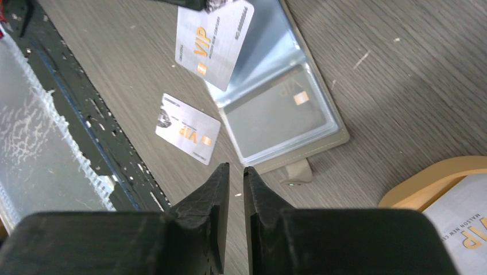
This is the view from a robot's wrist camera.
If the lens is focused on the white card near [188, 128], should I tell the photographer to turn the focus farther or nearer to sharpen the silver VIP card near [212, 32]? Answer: nearer
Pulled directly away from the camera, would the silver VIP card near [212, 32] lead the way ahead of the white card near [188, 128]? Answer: no
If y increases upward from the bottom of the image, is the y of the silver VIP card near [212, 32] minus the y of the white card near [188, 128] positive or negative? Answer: positive
